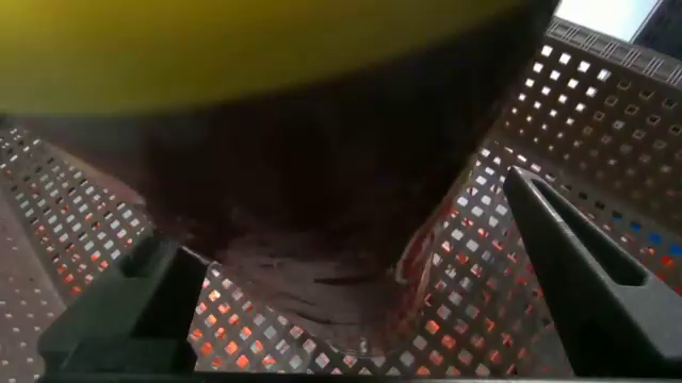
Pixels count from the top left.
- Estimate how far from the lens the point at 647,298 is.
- The depth is 0.075 meters.
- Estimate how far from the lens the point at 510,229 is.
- The depth is 0.210 meters.
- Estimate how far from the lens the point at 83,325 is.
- The depth is 0.068 meters.
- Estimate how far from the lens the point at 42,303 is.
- The depth is 0.206 meters.
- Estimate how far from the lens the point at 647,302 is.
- The depth is 0.074 meters.
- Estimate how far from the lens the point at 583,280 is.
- The depth is 0.085 meters.
